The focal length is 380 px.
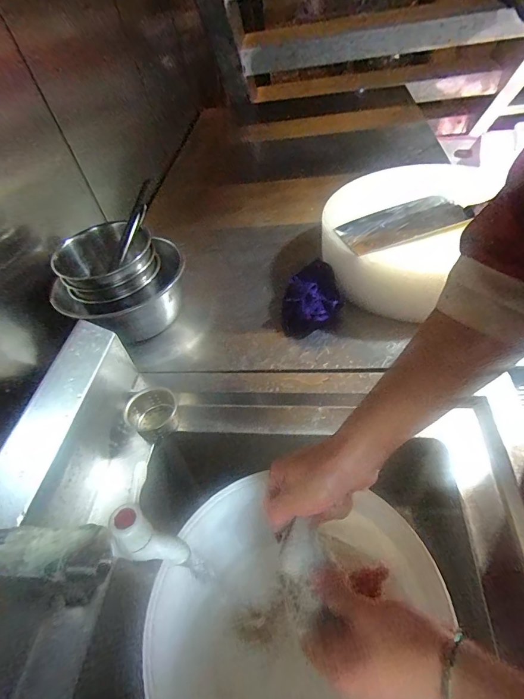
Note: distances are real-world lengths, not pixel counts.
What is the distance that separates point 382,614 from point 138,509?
187 mm

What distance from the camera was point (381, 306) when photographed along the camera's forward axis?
2.084 ft

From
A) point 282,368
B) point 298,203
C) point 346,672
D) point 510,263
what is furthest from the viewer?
point 298,203

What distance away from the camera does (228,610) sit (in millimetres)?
510

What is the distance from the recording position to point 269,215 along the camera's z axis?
3.019ft

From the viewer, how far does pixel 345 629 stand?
10.63 inches

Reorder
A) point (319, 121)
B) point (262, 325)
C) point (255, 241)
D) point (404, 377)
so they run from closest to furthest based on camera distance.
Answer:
1. point (404, 377)
2. point (262, 325)
3. point (255, 241)
4. point (319, 121)

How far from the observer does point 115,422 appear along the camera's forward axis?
1.854 feet

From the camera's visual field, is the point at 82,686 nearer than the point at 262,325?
Yes

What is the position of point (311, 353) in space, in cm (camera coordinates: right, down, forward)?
(7.8, 0.7, 60.0)

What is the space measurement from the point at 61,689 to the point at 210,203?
0.94 m

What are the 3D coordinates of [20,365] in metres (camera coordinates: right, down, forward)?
(-0.413, 0.027, 0.647)

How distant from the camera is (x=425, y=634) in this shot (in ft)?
0.79

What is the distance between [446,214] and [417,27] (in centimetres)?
113.8

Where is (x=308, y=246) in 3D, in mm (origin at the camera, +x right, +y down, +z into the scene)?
(101, -221, 813)

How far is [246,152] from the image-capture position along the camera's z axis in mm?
1315

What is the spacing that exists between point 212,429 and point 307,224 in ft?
1.79

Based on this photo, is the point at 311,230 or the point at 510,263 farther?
the point at 311,230

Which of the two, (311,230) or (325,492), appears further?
(311,230)

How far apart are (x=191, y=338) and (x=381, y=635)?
514 mm

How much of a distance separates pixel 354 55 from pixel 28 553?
67.69 inches

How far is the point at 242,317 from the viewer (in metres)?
0.69

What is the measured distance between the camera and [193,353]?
63.8 cm
